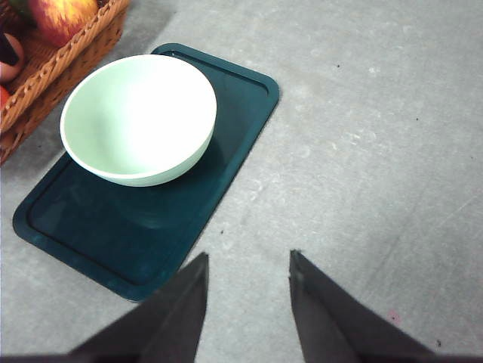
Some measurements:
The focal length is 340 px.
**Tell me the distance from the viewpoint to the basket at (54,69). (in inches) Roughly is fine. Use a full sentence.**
The distance between the lens and the basket at (54,69) is 13 in.

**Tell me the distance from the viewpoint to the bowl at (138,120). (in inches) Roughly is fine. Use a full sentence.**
The distance between the lens and the bowl at (138,120) is 14 in.

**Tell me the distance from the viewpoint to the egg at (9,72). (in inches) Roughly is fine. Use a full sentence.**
The distance between the lens and the egg at (9,72) is 15 in.

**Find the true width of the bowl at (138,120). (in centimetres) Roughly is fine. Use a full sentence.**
The span of the bowl at (138,120) from edge to edge is 14 cm.

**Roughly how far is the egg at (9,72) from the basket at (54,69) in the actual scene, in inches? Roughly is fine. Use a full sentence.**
The straight-line distance between the egg at (9,72) and the basket at (54,69) is 4 in.

